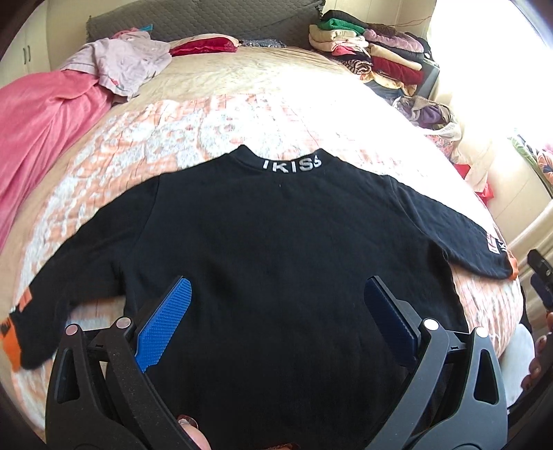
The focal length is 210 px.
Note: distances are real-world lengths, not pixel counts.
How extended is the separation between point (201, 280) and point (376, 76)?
5.620ft

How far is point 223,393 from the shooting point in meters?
0.129

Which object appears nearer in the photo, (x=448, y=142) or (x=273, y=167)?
(x=273, y=167)

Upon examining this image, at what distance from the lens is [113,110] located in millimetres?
453

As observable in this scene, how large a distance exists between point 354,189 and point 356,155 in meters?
0.117

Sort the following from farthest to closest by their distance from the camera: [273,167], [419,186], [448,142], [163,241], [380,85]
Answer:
[380,85] → [448,142] → [419,186] → [273,167] → [163,241]

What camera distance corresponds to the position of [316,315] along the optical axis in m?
0.185

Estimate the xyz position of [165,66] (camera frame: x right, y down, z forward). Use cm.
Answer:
(-55.4, -77.0, 74.6)

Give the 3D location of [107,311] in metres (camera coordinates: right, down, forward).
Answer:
(-0.181, 0.097, 0.161)

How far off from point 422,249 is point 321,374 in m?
0.205

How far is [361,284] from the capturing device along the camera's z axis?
21.1 centimetres

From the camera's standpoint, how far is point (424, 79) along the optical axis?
1.135 metres

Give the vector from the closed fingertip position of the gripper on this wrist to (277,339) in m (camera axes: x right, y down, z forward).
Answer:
(0.002, 0.069, 0.036)

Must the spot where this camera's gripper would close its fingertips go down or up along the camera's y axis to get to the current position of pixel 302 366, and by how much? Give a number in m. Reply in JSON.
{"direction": "down", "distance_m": 0.090}

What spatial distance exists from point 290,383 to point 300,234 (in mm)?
157

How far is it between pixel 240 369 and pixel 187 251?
12.9 centimetres

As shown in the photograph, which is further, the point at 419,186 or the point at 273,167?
the point at 419,186

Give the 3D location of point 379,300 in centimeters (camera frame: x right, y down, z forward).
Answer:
(5.0, 3.9, 9.1)

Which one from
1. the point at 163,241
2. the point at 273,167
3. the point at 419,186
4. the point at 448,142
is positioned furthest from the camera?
the point at 448,142

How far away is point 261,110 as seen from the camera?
0.441 meters

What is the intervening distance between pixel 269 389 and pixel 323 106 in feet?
2.012

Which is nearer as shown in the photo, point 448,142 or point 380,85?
point 448,142

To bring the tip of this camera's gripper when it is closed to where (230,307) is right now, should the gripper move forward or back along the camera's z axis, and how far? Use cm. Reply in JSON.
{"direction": "forward", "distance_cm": 5.3}

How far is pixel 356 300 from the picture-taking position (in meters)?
0.199

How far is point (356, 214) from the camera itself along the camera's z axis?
27.0 cm

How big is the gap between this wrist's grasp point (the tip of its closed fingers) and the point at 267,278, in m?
0.079

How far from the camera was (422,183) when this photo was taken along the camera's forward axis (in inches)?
14.18
